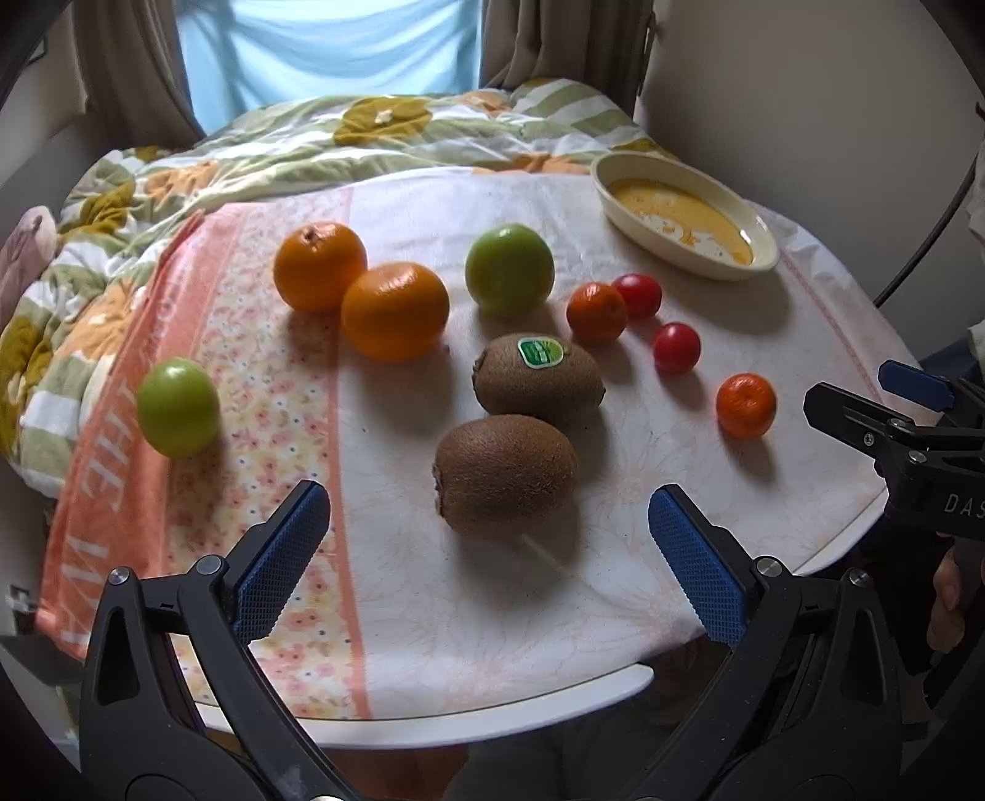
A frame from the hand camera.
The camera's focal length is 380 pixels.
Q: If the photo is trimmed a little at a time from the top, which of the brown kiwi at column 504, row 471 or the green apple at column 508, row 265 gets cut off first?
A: the green apple
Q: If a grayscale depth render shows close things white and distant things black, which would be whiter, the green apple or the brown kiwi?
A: the brown kiwi
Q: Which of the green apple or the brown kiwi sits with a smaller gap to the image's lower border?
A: the brown kiwi
